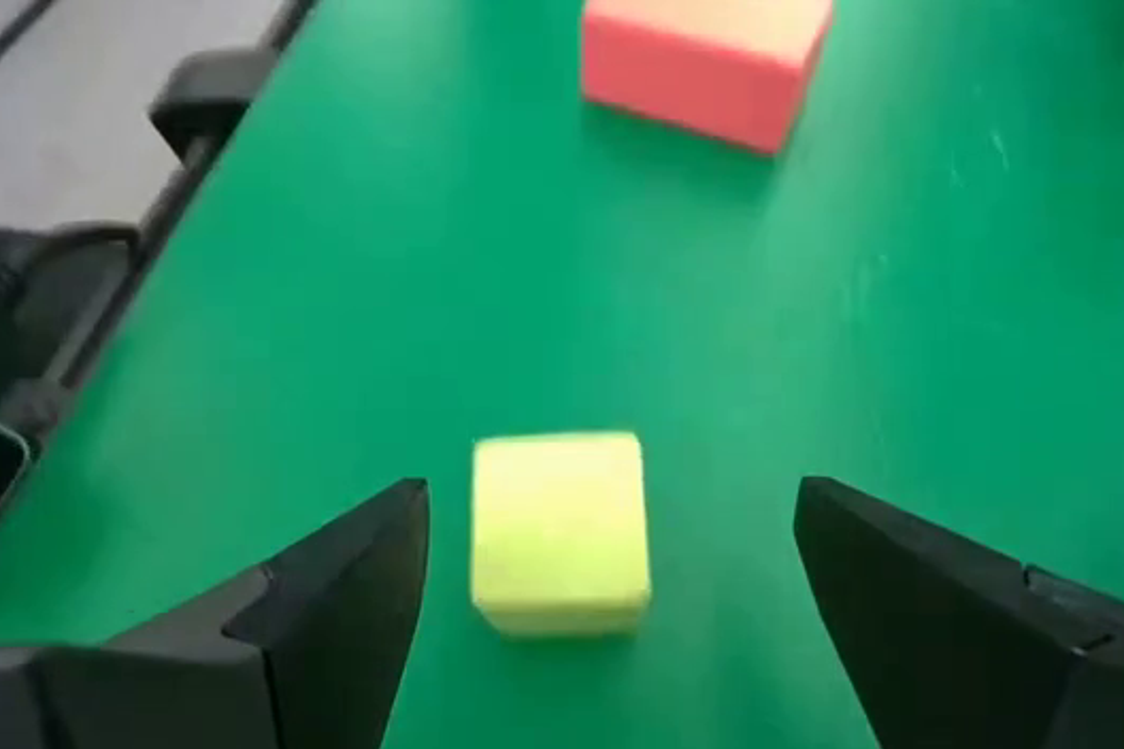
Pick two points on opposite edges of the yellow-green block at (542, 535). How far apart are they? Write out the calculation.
Real size ≈ 2.9 cm
Edges: (473, 538), (643, 531)
Apparent size = √((643 - 473)² + (538 - 531)²) = 170 px
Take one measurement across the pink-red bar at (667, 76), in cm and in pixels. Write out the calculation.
Real size ≈ 6.4 cm
Edges: (584, 76), (810, 76)
Apparent size = 810 - 584 = 226 px
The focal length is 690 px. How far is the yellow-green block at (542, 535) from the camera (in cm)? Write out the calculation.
Distance from the camera = focal length × real size / apparent size = 690 × 2.9 / 170 = 11.8 cm
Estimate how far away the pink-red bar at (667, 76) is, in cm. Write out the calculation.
Distance from the camera = focal length × real size / apparent size = 690 × 6.4 / 226 = 19.5 cm
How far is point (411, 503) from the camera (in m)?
0.10
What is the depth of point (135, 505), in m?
0.16
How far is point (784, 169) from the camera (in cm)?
19.5
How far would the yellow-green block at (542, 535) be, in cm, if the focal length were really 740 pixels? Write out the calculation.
Distance from the camera = focal length × real size / apparent size = 740 × 2.9 / 170 = 12.6 cm
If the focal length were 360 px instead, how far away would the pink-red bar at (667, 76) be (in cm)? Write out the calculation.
Distance from the camera = focal length × real size / apparent size = 360 × 6.4 / 226 = 10.2 cm
